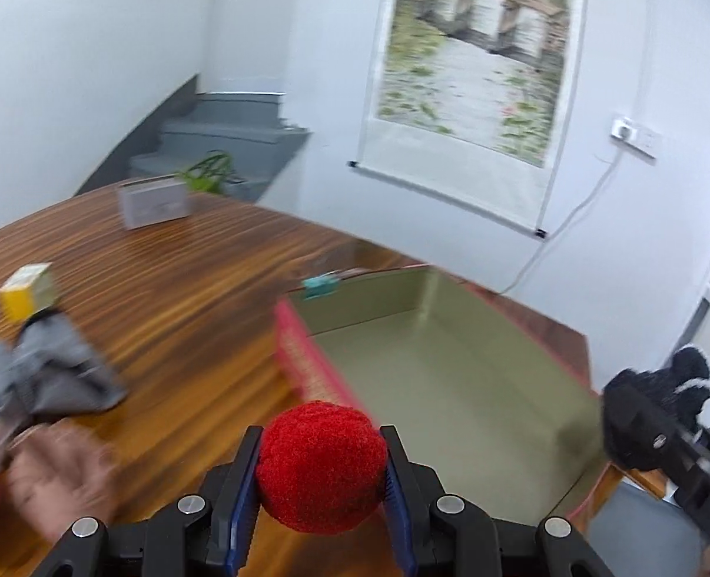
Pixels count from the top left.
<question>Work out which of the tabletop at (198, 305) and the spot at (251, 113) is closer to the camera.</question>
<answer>tabletop at (198, 305)</answer>
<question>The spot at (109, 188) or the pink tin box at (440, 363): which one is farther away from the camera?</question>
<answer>spot at (109, 188)</answer>
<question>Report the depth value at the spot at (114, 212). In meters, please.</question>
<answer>0.53</answer>
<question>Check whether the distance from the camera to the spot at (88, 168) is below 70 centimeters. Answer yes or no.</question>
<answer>No.</answer>
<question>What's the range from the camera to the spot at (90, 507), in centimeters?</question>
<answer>12</answer>
